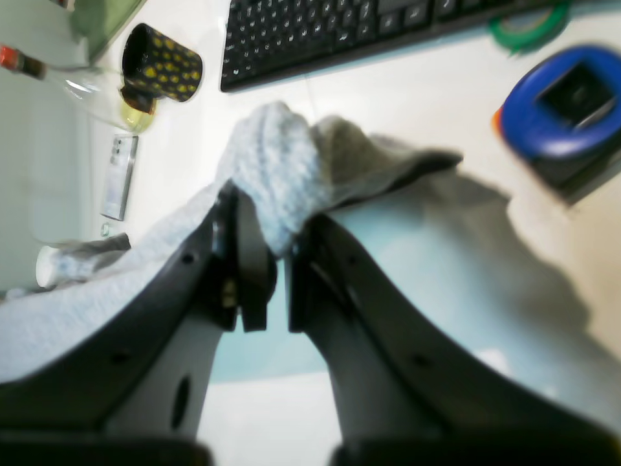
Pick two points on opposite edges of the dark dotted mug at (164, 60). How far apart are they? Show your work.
Real size ~ 8.6 cm
Edges: (145, 94), (175, 42)
Size in pixels = sqrt((175 - 145)**2 + (94 - 42)**2) = 60 px
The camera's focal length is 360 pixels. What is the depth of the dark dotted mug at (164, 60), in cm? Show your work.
Depth = focal length * real size / size in pixels = 360 * 8.6 / 60 = 51.6 cm
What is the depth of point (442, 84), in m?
0.314
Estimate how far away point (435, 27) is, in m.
0.293
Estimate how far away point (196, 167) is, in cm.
54.5
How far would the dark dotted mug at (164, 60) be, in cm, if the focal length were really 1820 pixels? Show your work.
Depth = focal length * real size / size in pixels = 1820 * 8.6 / 60 = 260.9 cm
